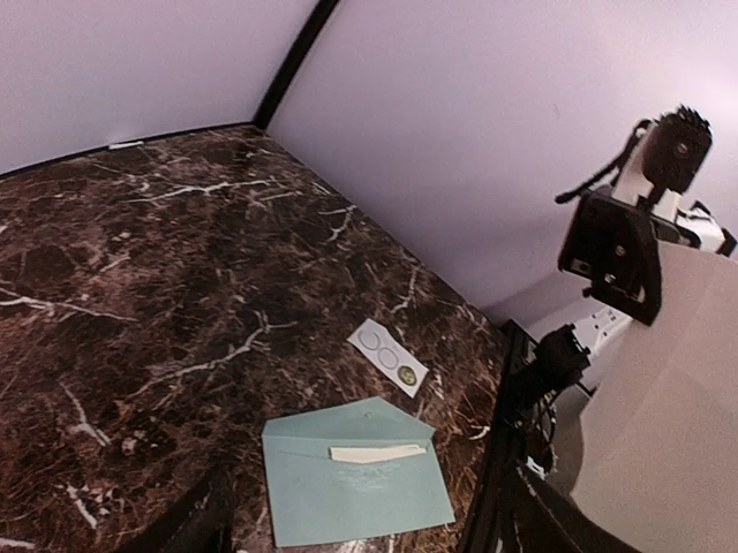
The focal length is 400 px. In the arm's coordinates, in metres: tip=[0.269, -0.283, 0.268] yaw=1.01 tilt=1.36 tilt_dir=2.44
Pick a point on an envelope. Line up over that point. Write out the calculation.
Envelope: pixel (326, 500)
Going straight down, the gripper lands: below the image
Offset right in the image ≈ 0.111 m
Offset up in the image ≈ 0.092 m
Image right, in the arm's axes = (cos(yaw), sin(yaw)) = (cos(1.01), sin(1.01)) = (0.532, 0.847)
Image up, in the arm's axes = (-sin(yaw), cos(yaw)) = (-0.847, 0.532)
Move = offset right * image right + offset up * image up = 0.111 * (0.532, 0.847) + 0.092 * (-0.847, 0.532) = (-0.019, 0.143) m
New position = tip + move = (0.269, -0.283) + (-0.019, 0.143) = (0.250, -0.140) m
Distance to move = sqrt((-0.019)^2 + 0.143^2) = 0.144 m
Lined up already (within 0.02 m)? 0.144 >= 0.02, so no
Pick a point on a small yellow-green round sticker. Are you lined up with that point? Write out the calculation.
Small yellow-green round sticker: pixel (406, 373)
Going straight down, the gripper lands: below the image
Offset right in the image ≈ 0.220 m
Offset up in the image ≈ 0.291 m
Image right, in the arm's axes = (cos(yaw), sin(yaw)) = (cos(1.01), sin(1.01)) = (0.532, 0.847)
Image up, in the arm's axes = (-sin(yaw), cos(yaw)) = (-0.847, 0.532)
Move = offset right * image right + offset up * image up = 0.220 * (0.532, 0.847) + 0.291 * (-0.847, 0.532) = (-0.129, 0.341) m
New position = tip + move = (0.269, -0.283) + (-0.129, 0.341) = (0.140, 0.058) m
Distance to move = sqrt((-0.129)^2 + 0.341^2) = 0.365 m
Lined up (within 0.02 m)? 0.365 >= 0.02, so no
